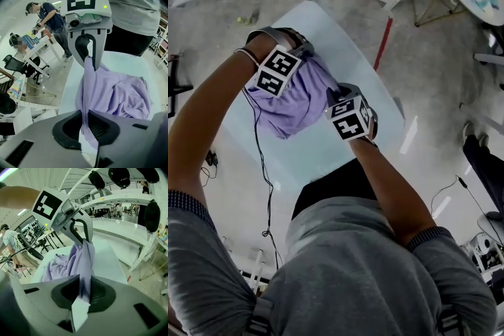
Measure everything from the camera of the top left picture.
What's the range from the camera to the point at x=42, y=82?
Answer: 121.7 centimetres
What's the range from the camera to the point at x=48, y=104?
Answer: 94.5 centimetres
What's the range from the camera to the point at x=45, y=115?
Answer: 67.3 centimetres
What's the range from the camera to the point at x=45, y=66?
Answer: 133.2 centimetres
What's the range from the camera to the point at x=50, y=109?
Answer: 68.4 centimetres
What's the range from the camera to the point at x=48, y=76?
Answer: 119.2 centimetres
